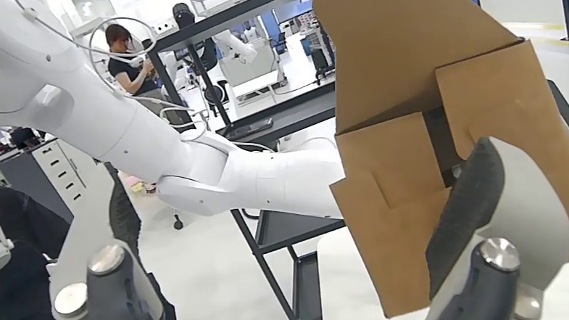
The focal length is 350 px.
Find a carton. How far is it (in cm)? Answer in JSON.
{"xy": [431, 109], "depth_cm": 14.2}
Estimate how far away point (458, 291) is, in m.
0.07
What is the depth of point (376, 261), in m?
0.14
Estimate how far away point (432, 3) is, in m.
0.12
